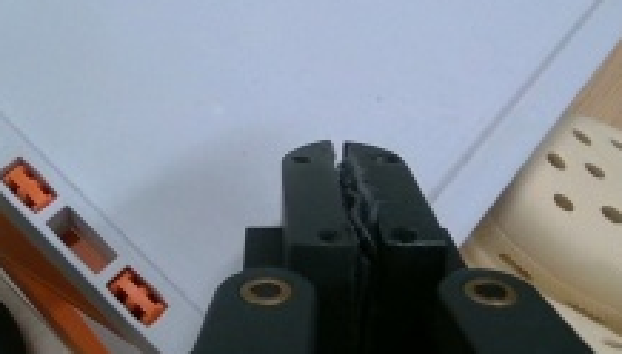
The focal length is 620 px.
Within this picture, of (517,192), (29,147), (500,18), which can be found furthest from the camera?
(517,192)

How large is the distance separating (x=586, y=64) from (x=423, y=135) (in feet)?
0.160

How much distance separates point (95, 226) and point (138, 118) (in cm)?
2.3

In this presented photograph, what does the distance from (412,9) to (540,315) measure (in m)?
0.090

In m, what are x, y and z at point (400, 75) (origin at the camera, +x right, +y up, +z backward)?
(0.019, 0.022, -0.133)

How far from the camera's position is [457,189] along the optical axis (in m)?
0.125

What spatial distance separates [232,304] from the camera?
0.070m

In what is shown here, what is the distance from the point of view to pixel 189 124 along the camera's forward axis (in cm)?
11.6

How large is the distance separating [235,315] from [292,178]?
0.095 ft

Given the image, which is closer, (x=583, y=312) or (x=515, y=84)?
(x=515, y=84)

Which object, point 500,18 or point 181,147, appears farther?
point 500,18

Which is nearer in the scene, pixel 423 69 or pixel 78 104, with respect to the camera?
pixel 78 104

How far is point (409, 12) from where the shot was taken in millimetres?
141

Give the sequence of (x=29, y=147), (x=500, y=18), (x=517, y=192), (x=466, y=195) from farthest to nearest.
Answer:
(x=517, y=192), (x=500, y=18), (x=466, y=195), (x=29, y=147)

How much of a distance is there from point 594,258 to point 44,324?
0.227 metres

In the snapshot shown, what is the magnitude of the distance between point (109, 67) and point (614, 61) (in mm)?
374

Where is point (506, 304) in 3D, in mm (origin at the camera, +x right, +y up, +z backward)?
(22, -14, -71)

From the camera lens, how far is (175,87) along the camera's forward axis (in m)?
0.118

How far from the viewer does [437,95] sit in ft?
0.440

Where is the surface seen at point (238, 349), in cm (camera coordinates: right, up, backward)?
(-0.7, -1.8, -6.3)

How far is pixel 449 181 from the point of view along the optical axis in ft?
0.413

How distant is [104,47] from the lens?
0.117 m

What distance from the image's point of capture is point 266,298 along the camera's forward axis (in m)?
0.073
